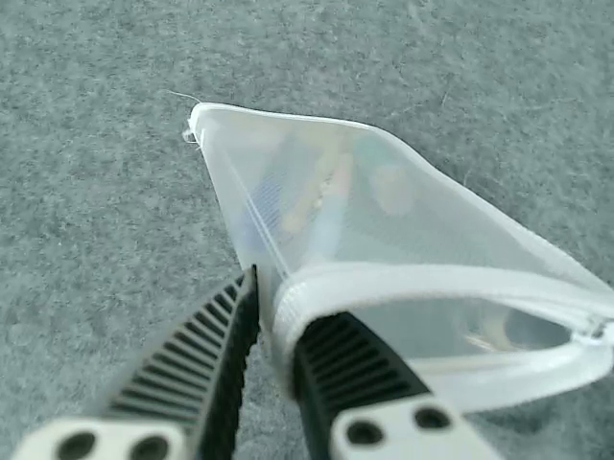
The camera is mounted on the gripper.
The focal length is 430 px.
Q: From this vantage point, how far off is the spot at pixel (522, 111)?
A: 300 millimetres.
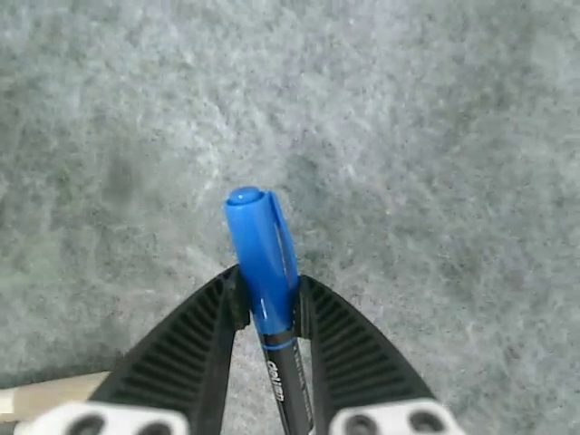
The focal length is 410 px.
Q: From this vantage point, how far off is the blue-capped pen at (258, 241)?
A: 116 millimetres.
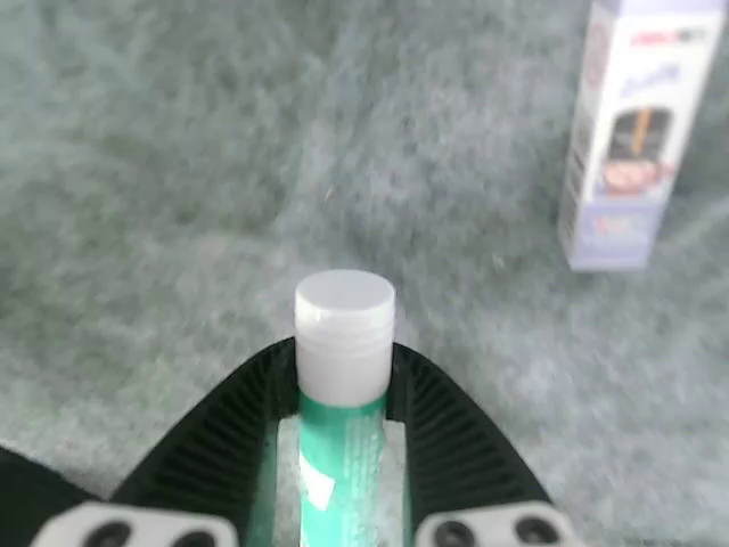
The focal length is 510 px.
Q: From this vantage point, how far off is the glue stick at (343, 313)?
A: 106 millimetres.
